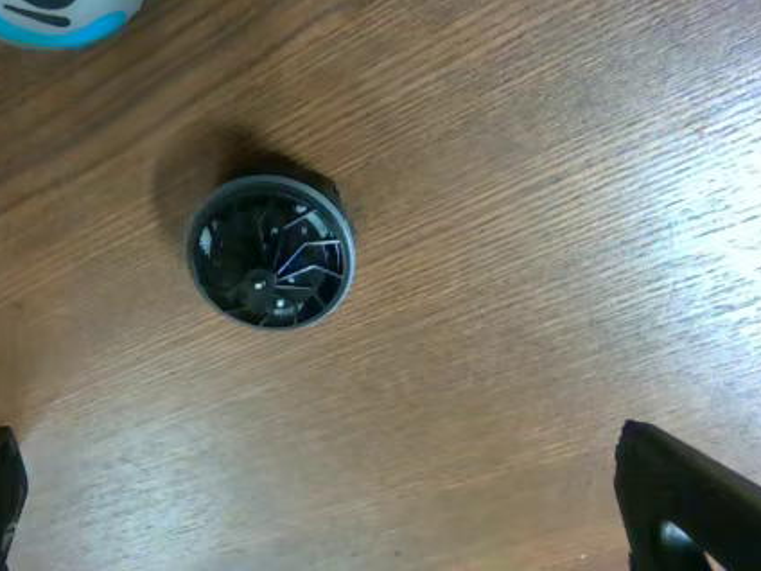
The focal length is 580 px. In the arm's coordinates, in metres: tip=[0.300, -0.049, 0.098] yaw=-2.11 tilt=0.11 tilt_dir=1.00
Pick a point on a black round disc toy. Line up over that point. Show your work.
Black round disc toy: at (270, 248)
Where the gripper would land: (337, 244)
Gap right in the image ≈ -0.020 m
Gap up in the image ≈ -0.002 m
Image right, in the arm's axes = (cos(yaw), sin(yaw)) = (cos(-2.11), sin(-2.11)) = (-0.513, -0.858)
Image up, in the arm's axes = (-sin(yaw), cos(yaw)) = (0.858, -0.513)
Move = gap right × image right + gap up × image up = -0.020 × (-0.513, -0.858) + (-0.002) × (0.858, -0.513) = (0.009, 0.018) m
Target = tip + move = (0.300, -0.049) + (0.009, 0.018) = (0.309, -0.031) m
Length of the move = √(0.009² + 0.018²) = 0.02012 m
Lined up already (within 0.02 m)? 0.02012 ≥ 0.02, so no
